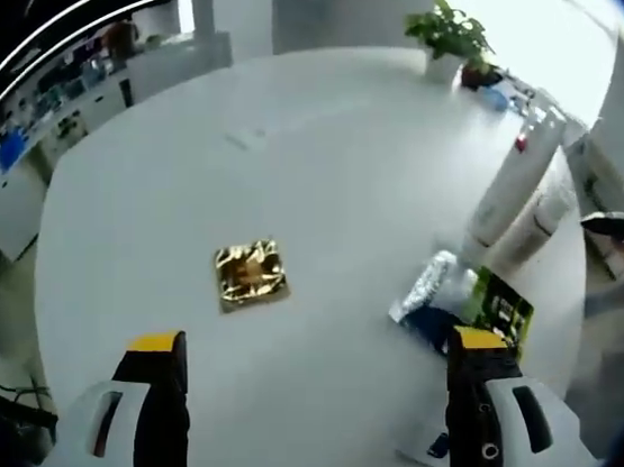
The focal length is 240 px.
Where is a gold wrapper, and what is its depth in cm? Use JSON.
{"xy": [249, 269], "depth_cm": 21.4}
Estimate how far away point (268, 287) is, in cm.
20.3
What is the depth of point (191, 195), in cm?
27.3
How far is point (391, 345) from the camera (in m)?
0.171
